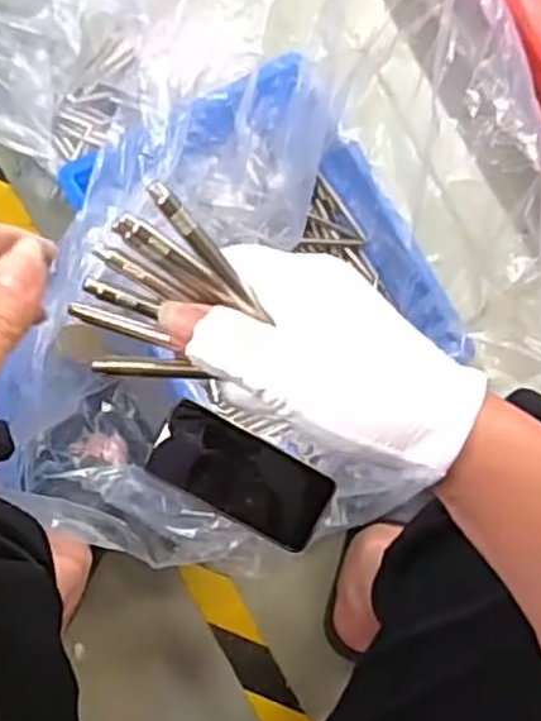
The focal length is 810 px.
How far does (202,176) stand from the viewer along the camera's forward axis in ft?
2.08

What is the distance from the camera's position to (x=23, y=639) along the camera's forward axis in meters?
0.41

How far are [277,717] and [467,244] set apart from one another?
0.55 meters

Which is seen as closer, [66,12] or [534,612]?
[534,612]

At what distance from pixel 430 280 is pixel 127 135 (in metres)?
0.31

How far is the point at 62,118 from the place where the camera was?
2.861 feet

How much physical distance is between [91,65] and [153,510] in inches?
18.50

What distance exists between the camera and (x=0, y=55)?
85.9 cm

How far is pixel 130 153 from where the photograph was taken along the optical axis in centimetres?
58.2

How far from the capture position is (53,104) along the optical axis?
869 mm

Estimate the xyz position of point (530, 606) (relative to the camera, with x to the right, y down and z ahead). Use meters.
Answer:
(0.111, 0.105, 0.340)

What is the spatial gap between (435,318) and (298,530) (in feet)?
0.75

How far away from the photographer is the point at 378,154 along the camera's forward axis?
30.82 inches

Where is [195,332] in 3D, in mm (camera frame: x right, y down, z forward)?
(-29, -10, 312)

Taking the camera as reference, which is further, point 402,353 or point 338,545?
point 338,545

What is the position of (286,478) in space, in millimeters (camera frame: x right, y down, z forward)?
(13, 104, 698)

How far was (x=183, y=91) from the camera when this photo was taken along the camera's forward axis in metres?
0.59

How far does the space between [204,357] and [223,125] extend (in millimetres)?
361

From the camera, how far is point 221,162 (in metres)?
0.67

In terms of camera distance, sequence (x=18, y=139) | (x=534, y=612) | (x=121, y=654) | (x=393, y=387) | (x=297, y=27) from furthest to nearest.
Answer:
(x=18, y=139) > (x=121, y=654) > (x=297, y=27) > (x=534, y=612) > (x=393, y=387)

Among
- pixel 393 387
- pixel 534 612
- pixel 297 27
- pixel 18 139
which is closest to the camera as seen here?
pixel 393 387

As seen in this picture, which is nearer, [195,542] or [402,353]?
[402,353]

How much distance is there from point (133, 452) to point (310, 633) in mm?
260
